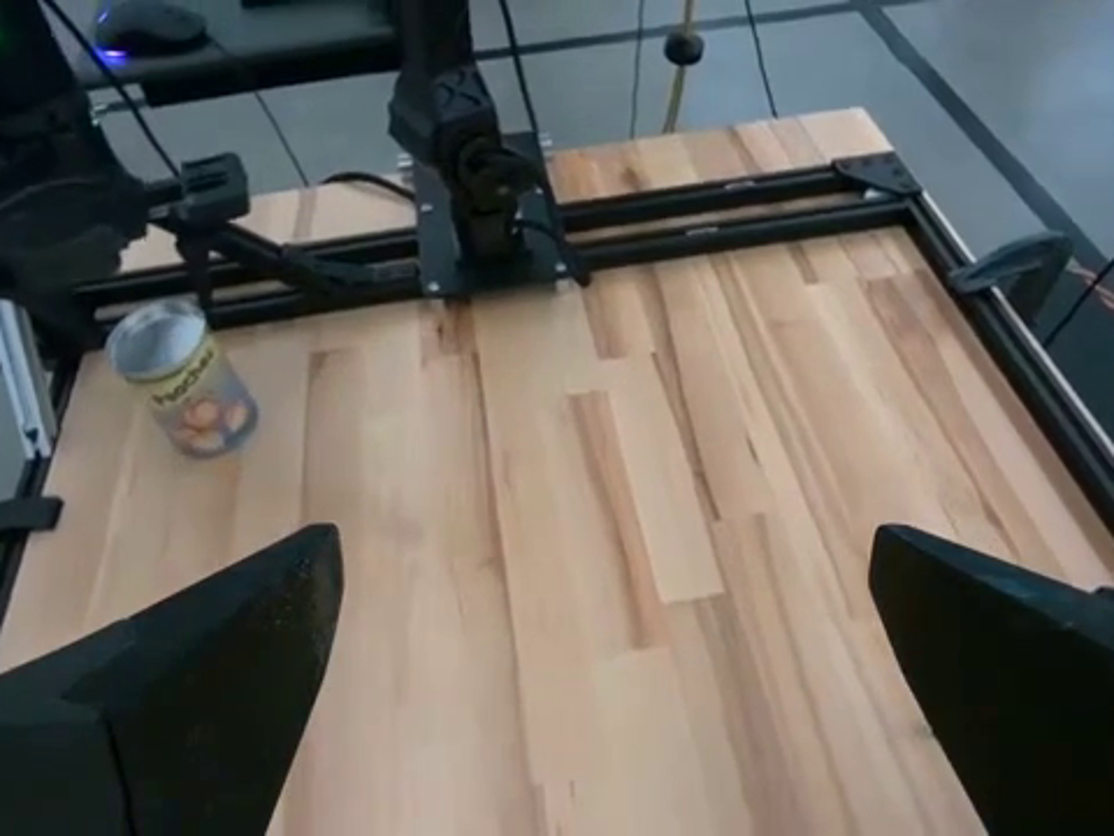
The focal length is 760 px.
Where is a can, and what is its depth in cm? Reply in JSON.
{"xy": [168, 358], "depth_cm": 50.5}
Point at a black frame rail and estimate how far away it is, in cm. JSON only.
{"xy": [880, 205], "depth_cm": 66.5}
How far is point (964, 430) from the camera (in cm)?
53.7
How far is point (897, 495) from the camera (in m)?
0.510
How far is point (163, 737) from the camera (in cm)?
6.5
